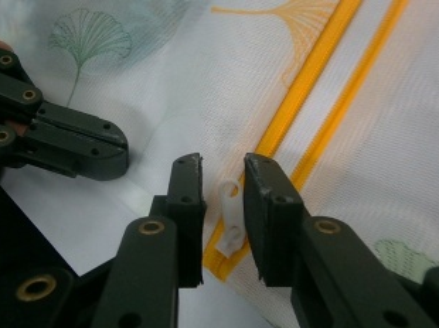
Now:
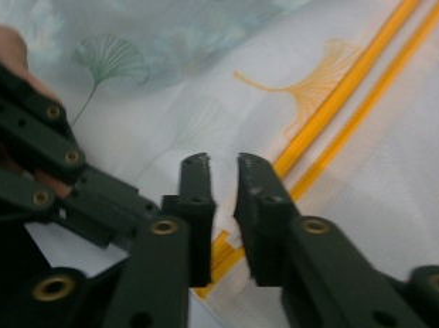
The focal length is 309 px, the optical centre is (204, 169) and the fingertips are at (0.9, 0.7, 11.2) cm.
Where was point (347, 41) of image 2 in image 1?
out of view
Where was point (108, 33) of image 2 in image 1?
[80, 7]
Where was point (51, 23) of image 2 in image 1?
[21, 9]
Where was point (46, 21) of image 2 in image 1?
[15, 9]
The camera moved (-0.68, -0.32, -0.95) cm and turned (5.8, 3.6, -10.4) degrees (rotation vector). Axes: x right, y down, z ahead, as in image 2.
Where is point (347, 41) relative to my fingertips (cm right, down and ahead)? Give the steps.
Match in image 1: out of view, so can't triangulate
Depth by eye ≈ 14.1 cm
Right of the camera = (x − centre x) × depth ÷ focal length = (347 − 204) × 14.1 ÷ 309 = 6.5 cm
Down from the camera = (y − centre y) × depth ÷ focal length = (41 − 169) × 14.1 ÷ 309 = -5.8 cm
Offset = (right, down, depth) − fingertips = (6.5, -5.8, 14.1) − (0.9, 0.7, 11.2) = (5.6, -6.5, 2.9) cm
Between the fingers? no
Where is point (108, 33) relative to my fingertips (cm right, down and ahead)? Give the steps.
Match in image 1: (80, 7)
Lens distortion: small
Corrected for the turn = (80, 7) rotated by (-5.8, -3.6, 10.4) degrees = (92, 21)
Disparity in x = 92 − 108 = -16 px
Pixels from centre = 92 − 204 = -112 px
Depth = (focal length × move right − pixels from centre × move ahead) ÷ disparity = (309 × (-0.68) − (-112) × (-0.95)) ÷ (-16) = (-210.12 − 106.4) ÷ (-16) = -316.52 ÷ (-16) = 19.8 cm
Right of the camera = (x − centre x) × depth ÷ focal length = (108 − 204) × 19.8 ÷ 309 = -6.2 cm
Down from the camera = (y − centre y) × depth ÷ focal length = (33 − 169) × 19.8 ÷ 309 = -8.7 cm
Offset = (right, down, depth) − fingertips = (-6.2, -8.7, 19.8) − (0.9, 0.7, 11.2) = (-7.1, -9.4, 8.6) cm
Between the fingers? no
